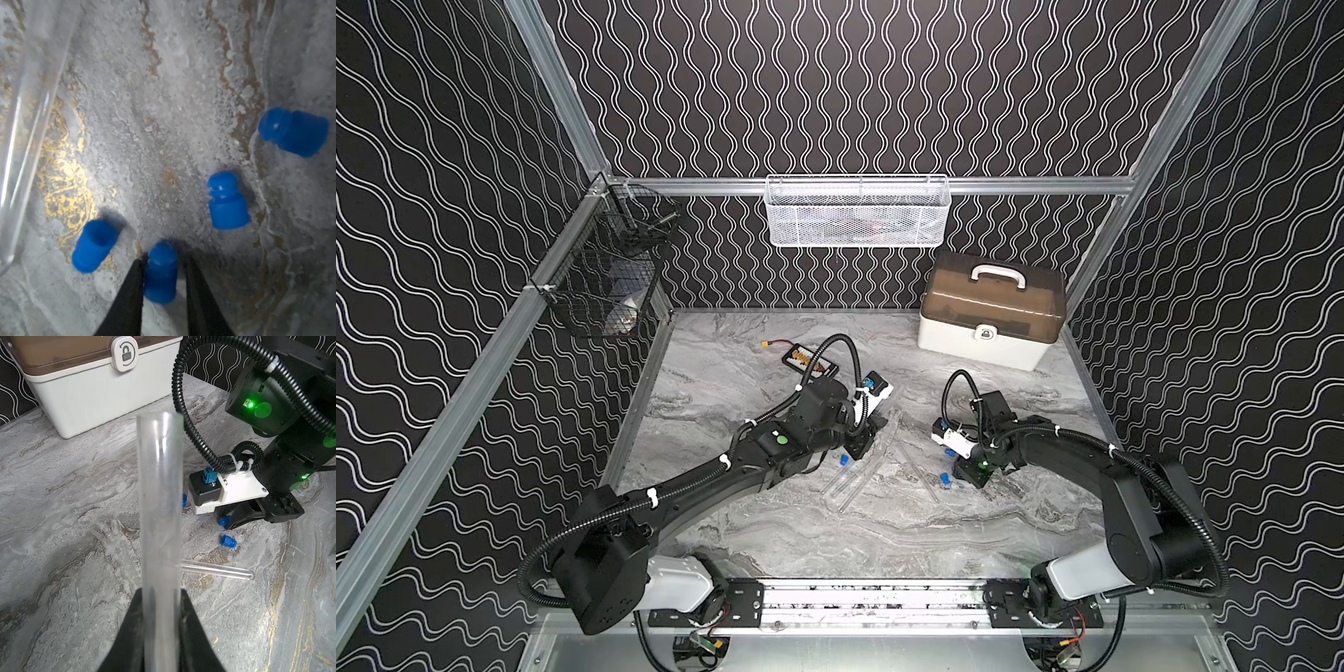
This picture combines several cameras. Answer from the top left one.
From the image, the width of the blue stopper at (160, 273) is estimated at 0.015 meters.
Looking through the camera, the blue stopper at (160, 273) is about 0.084 meters away.
